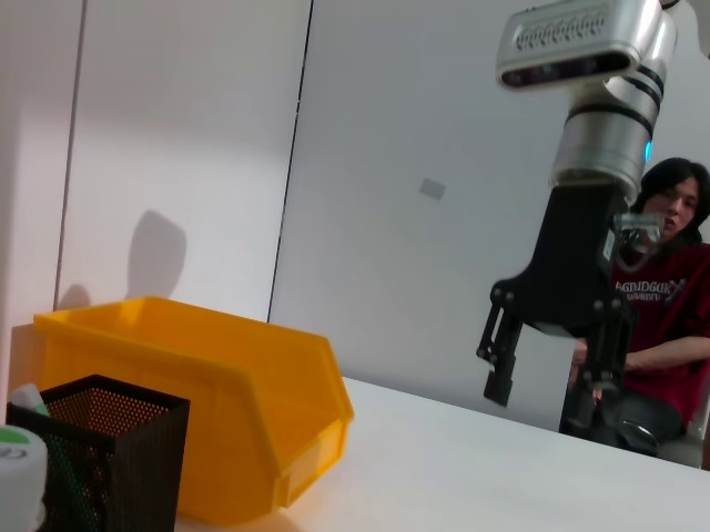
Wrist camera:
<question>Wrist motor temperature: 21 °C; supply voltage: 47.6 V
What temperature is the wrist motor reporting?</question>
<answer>The wrist motor is reporting 21 °C.</answer>
<question>What's the depth of point x=645, y=289 in this frame? Measure in inches. Reply in plain English.</question>
<answer>Its depth is about 87.6 in.</answer>
<question>Given point x=310, y=355 and point x=250, y=406, return the one closer to the camera. Reply in plain English.</question>
<answer>Point x=250, y=406 is in front.</answer>
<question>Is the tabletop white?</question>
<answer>Yes, it is white.</answer>
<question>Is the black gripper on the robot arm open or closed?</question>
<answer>The gripper is open.</answer>
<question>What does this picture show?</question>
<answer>A robot arm with a black gripper hangs over a white table holding a yellow bin and a black mesh container, with a person in a dark red shirt in the background.</answer>
<question>Point x=695, y=257 and point x=239, y=300: which is further from the camera? Reply in plain English.</question>
<answer>Point x=695, y=257 is deeper.</answer>
<question>From where the camera stands, is the spot at x=223, y=400 or the pen holder at x=105, y=454 closer? Reply in plain English.</question>
<answer>Pretty sure it's the pen holder.</answer>
